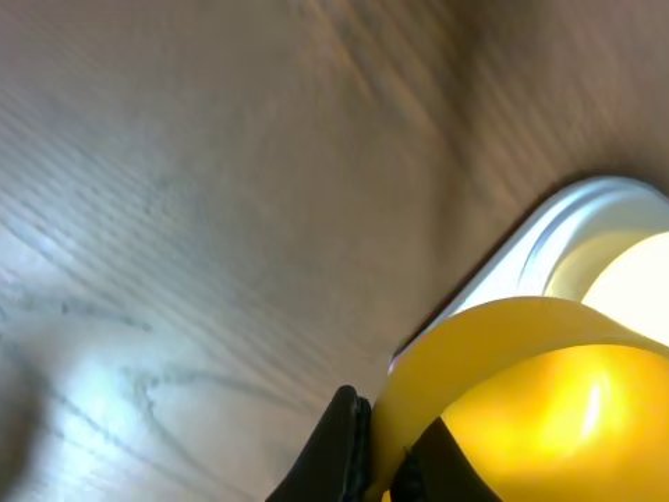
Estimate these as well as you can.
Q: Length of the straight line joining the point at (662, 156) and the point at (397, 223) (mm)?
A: 208
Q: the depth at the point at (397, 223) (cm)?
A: 28.1
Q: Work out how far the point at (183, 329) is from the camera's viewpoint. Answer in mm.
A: 274
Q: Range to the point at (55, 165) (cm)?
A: 23.6
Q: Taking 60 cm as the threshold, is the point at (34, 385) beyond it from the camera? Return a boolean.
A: False
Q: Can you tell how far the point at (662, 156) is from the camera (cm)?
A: 30.7
